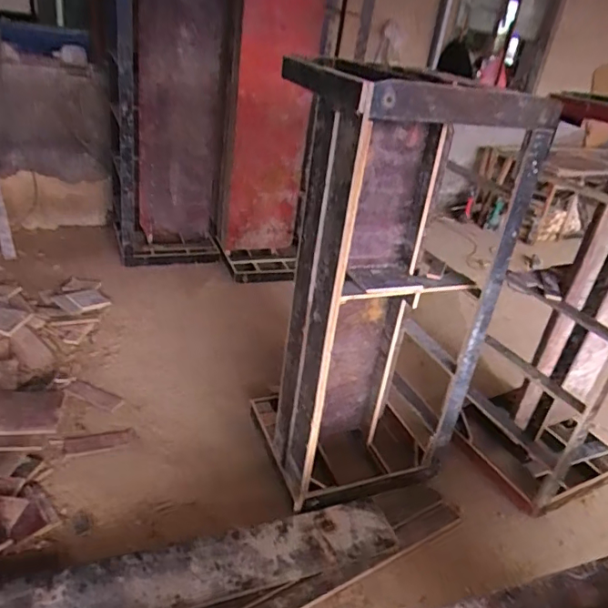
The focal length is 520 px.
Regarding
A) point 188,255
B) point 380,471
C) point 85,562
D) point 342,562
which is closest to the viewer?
point 85,562

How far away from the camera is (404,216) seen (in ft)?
5.029

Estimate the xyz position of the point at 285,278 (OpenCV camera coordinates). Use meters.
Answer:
(-0.101, -0.135, 2.809)

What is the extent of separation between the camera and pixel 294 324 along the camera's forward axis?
1582 millimetres

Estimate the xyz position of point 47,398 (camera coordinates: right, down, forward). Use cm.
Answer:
(-93.2, 34.3, 189.3)

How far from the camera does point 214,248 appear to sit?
9.102 ft

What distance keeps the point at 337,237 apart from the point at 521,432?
111.6 cm

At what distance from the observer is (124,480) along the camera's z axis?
68.84 inches

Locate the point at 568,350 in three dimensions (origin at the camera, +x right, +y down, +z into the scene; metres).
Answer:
(0.859, 0.152, 1.691)

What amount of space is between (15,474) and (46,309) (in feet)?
2.740

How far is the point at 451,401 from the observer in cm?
176.0

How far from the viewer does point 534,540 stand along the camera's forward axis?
173.4 centimetres

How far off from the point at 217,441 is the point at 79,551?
1.939 ft

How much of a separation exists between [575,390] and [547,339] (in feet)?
1.327

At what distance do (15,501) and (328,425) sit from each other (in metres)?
0.998

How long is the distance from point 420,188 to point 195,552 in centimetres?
123.0

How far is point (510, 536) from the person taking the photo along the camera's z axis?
174.3cm

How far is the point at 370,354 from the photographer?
5.870 ft

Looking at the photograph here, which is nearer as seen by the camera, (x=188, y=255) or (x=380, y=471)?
(x=380, y=471)

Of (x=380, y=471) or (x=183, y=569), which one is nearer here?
(x=183, y=569)

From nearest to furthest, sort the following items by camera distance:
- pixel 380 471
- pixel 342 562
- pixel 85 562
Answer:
pixel 85 562
pixel 342 562
pixel 380 471

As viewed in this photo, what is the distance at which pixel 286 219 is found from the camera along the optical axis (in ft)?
9.614
